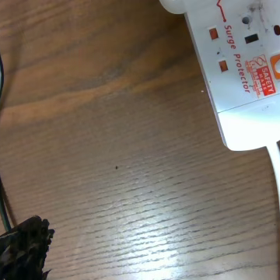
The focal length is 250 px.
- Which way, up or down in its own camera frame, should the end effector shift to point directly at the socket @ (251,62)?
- Needs to go up.
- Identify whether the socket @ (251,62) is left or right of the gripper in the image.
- Right, as far as I can tell.
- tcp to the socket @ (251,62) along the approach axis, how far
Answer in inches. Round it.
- 4 inches ahead.
